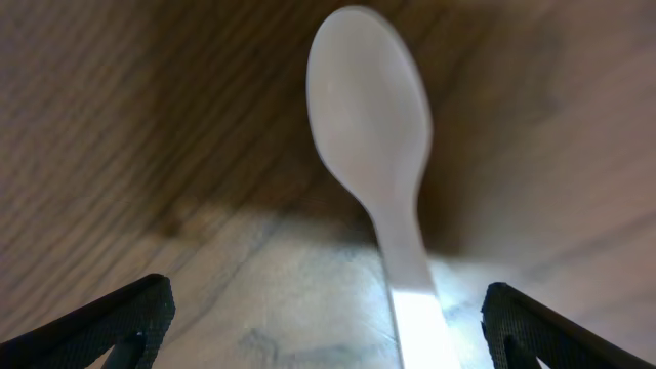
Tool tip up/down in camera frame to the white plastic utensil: up
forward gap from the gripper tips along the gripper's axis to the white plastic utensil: 2.8cm
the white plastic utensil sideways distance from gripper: right 1.3cm
